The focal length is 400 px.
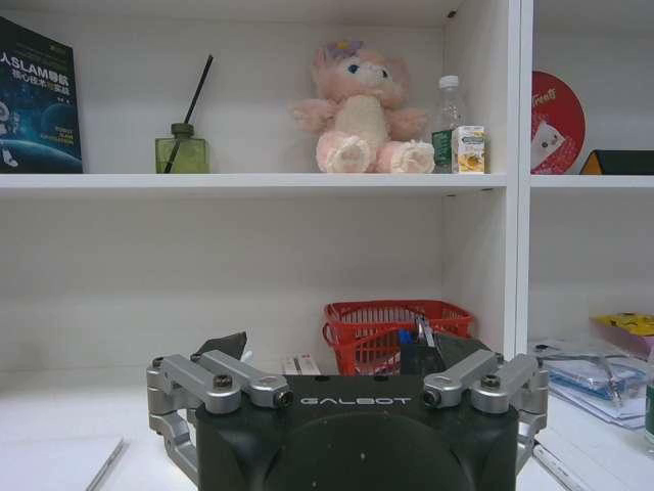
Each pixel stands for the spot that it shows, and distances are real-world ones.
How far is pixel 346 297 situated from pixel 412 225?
0.654 feet

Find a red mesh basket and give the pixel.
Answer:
[393, 326]

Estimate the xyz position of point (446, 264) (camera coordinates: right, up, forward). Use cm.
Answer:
(25.5, -3.2, 81.6)

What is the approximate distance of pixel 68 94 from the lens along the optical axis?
0.717m

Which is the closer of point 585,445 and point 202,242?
point 585,445

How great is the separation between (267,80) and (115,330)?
1.873ft

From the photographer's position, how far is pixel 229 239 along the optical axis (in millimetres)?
786

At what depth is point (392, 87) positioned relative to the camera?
0.715 m

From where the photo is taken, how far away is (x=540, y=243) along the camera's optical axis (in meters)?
0.853

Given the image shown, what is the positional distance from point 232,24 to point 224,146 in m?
0.233

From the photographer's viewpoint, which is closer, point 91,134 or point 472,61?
point 472,61

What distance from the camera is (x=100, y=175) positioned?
1.746ft

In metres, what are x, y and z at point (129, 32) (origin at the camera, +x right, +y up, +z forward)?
(-0.359, 0.405, 0.741)

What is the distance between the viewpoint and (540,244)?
2.799 ft

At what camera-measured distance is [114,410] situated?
0.596 metres

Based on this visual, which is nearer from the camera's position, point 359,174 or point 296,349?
point 359,174

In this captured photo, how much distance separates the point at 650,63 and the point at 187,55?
3.171ft

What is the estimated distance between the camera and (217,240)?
784 millimetres
